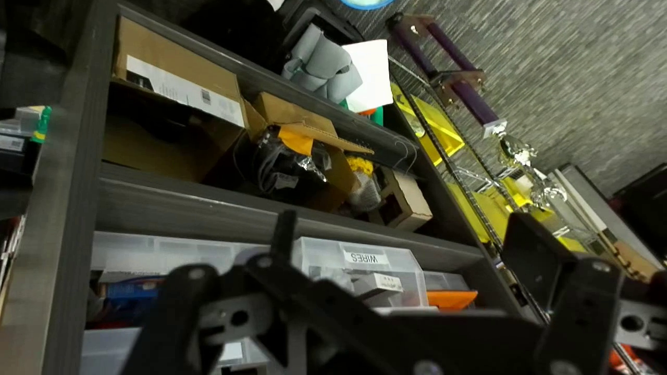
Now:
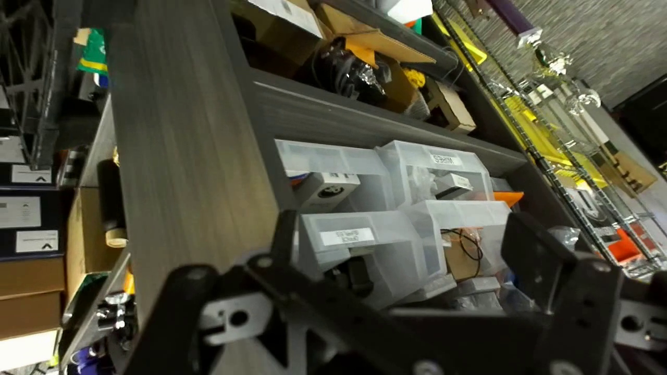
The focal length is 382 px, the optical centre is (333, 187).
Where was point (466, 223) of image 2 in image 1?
hidden
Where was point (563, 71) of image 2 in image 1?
[527, 162]
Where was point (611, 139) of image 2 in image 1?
[609, 227]
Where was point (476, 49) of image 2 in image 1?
[455, 136]
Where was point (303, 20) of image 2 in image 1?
[223, 109]
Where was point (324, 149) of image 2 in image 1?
[212, 246]
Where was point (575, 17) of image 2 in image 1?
[560, 107]
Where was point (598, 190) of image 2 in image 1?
hidden
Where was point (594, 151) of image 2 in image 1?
[592, 239]
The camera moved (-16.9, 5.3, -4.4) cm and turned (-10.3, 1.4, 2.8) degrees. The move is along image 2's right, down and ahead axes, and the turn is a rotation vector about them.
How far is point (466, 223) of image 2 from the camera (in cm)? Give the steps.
In image 1: hidden, so can't triangulate
Estimated depth ≈ 64.5 cm
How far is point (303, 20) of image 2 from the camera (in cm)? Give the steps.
In image 1: (223, 109)
Lens distortion: small
Without the rotation = (223, 109) rotated by (10.3, -1.4, -2.8) degrees = (201, 39)
Parallax in x = 201 - 303 = -102 px
Pixels from centre = 201 - 333 = -132 px
Depth = (focal length · move right - pixels from centre · move ahead) / parallax = (382 · (-16.9) - (-132) · (-4.4)) / (-102) = (-6455.8 - 580.8) / (-102) = -7036.6 / (-102) = 69.0 cm
